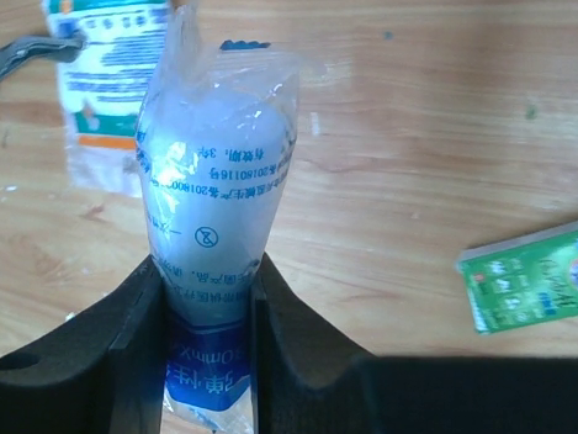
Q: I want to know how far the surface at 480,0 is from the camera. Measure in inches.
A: Looks like 8.5 in.
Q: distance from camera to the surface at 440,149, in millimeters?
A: 241 mm.
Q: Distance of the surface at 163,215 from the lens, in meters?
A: About 0.106 m from the camera.
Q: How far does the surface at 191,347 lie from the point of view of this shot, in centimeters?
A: It's roughly 12.0 cm from the lens.
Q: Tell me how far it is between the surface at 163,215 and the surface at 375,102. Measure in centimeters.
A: Just about 16.1 cm.
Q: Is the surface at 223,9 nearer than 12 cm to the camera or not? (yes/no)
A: no
